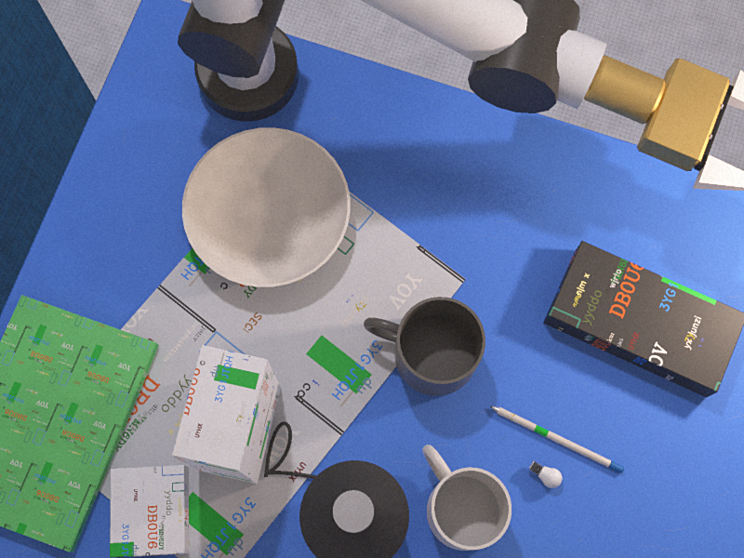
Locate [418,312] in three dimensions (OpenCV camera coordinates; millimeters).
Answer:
(47, 35, 1078)

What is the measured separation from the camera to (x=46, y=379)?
1.09 m

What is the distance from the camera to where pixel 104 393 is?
3.553 ft

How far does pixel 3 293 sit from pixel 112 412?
594 mm

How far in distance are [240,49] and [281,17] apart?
1270 mm

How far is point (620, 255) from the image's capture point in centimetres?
114.3

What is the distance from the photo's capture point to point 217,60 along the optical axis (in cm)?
106.3

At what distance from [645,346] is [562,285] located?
10.5 cm

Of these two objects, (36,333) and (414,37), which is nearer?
(36,333)

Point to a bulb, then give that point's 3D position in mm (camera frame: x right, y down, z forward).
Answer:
(547, 474), at (177, 198, 1064)

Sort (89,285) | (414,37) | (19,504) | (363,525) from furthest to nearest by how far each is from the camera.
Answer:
(414,37), (89,285), (19,504), (363,525)

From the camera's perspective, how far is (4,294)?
1588mm

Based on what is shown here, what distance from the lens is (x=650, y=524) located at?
1.07 meters

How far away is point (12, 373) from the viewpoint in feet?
3.57

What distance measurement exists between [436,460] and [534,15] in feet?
1.41

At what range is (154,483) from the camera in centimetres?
104.6

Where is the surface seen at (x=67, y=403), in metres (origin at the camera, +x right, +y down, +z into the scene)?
(-0.312, 0.127, 1.080)

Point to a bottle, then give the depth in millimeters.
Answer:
(354, 512), 767 millimeters

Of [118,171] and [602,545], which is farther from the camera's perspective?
[118,171]
